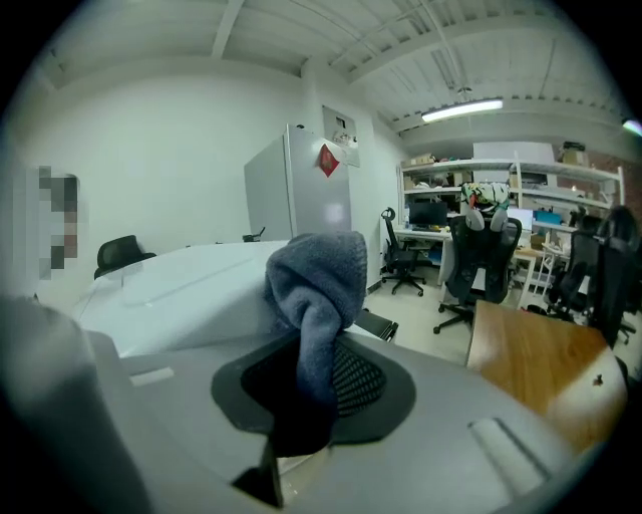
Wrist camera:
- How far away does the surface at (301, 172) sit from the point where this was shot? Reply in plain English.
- It's about 669 mm away.
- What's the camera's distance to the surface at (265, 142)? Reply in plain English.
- The depth is 1070 mm.
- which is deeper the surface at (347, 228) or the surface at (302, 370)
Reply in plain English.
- The surface at (347, 228), it's more distant.
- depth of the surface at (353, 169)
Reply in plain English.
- It's about 1436 mm away.
